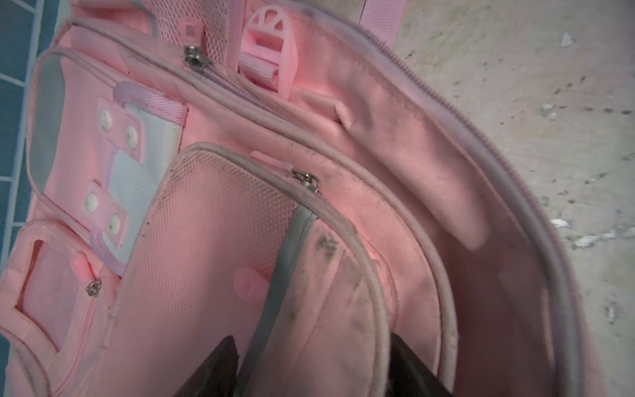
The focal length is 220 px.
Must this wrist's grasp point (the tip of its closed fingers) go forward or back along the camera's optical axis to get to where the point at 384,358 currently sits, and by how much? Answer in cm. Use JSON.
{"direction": "back", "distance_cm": 2.1}

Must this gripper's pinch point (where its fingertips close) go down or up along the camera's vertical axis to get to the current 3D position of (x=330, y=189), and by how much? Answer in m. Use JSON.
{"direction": "up", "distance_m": 0.061}

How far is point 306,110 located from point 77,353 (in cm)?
25.0

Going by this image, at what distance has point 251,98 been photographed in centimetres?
10.5

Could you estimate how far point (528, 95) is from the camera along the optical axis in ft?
0.368

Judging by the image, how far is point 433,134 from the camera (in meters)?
0.078

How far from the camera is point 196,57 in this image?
11.2cm

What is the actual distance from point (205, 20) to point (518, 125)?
0.168 m

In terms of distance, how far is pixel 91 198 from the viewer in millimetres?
162

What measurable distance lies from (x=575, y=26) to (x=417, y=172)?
11.1 centimetres

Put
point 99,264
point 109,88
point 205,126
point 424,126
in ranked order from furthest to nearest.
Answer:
1. point 99,264
2. point 109,88
3. point 205,126
4. point 424,126

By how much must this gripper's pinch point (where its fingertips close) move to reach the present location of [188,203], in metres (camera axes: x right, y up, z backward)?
(-0.059, 0.057, -0.016)

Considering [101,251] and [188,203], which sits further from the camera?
[101,251]

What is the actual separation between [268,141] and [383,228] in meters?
0.061

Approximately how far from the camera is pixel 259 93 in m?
0.105

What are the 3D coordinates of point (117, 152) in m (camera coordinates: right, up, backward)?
(-0.126, 0.040, -0.147)

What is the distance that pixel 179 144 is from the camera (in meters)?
0.126

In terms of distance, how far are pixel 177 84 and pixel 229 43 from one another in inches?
1.34

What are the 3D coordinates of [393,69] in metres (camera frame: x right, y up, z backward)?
(0.029, 0.048, -0.078)

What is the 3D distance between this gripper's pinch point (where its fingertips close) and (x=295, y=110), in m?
0.096

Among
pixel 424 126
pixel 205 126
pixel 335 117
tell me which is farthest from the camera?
pixel 205 126

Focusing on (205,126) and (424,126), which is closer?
(424,126)

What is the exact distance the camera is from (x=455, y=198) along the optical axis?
8.5 cm

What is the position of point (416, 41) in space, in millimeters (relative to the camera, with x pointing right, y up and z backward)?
(64, 97, -132)

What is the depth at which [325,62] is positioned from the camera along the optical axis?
9.2 cm

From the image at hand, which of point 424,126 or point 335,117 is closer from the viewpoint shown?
point 424,126

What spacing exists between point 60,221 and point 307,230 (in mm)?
228
